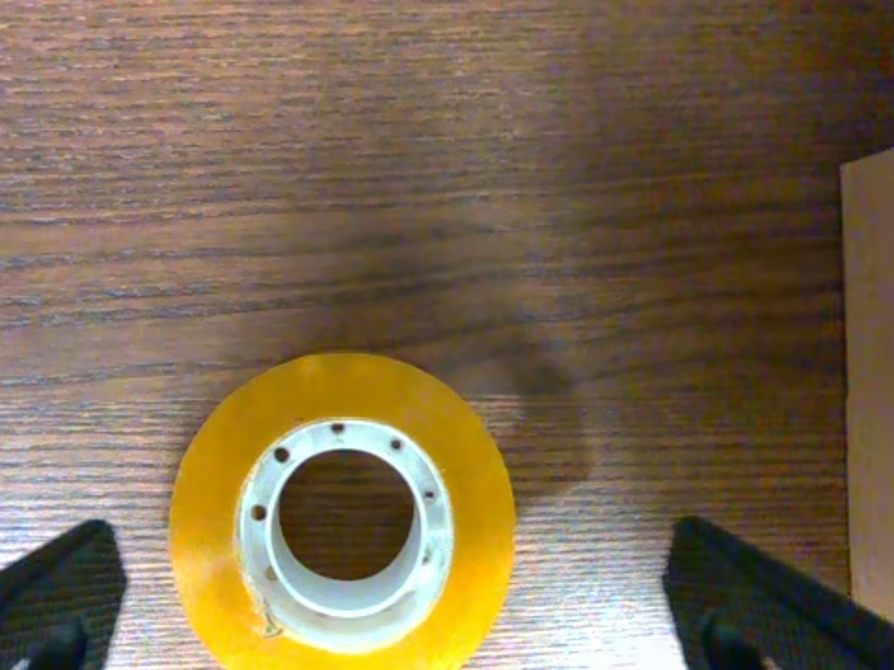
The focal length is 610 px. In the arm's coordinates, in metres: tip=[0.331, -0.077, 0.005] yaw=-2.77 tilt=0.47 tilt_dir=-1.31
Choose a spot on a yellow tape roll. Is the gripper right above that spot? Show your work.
Yellow tape roll: pixel (479, 531)
Spot straight below the gripper: (393, 535)
Offset right in the image: about 0.014 m
Offset up in the image: about 0.002 m
Image right, in the arm's axes = (cos(yaw), sin(yaw)) = (cos(-2.77), sin(-2.77)) = (-0.932, -0.363)
Image up, in the arm's axes = (-sin(yaw), cos(yaw)) = (0.363, -0.932)
Move = offset right * image right + offset up * image up = 0.014 * (-0.932, -0.363) + 0.002 * (0.363, -0.932) = (-0.012, -0.007) m
Goal = tip + move = (0.331, -0.077) + (-0.012, -0.007) = (0.319, -0.084) m
Length of the move = sqrt((-0.012)^2 + (-0.007)^2) = 0.014 m
Lined up (within 0.02 m)? 0.014 < 0.02, so yes
